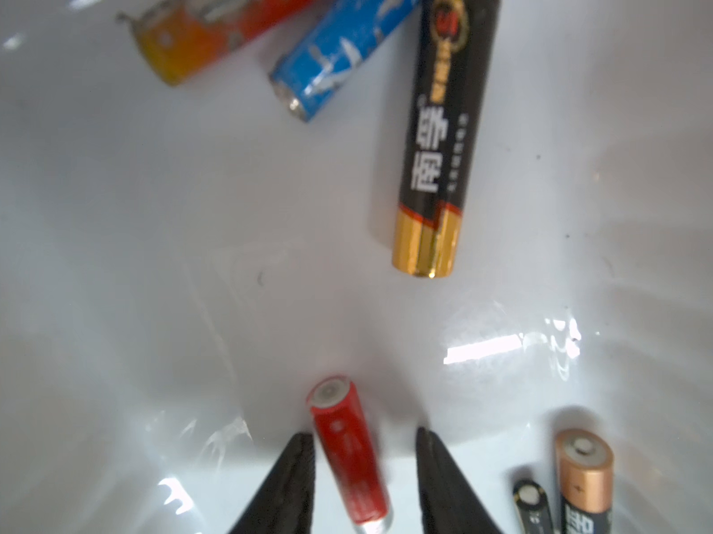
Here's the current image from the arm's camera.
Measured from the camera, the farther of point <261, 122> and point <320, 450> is point <320, 450>.
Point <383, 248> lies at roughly 0.075 m from the camera.
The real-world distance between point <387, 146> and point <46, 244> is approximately 0.083 m.
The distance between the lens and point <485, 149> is 0.067 m.
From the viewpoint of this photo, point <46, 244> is 0.074 m away.
